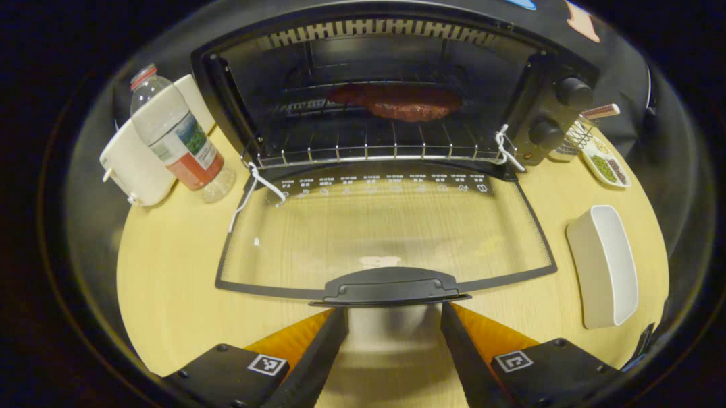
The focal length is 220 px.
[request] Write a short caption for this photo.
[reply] A two-fingered gripper reaches toward a black countertop oven on a pale wooden table.
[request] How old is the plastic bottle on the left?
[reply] Can't tell from the photo.
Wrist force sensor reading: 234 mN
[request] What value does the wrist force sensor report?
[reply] The wrist force sensor reports 234 mN.
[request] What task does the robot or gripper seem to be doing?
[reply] It seems to be opening or closing the glass door of a toaster oven.
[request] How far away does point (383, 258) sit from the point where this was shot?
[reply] Around 175 millimetres.
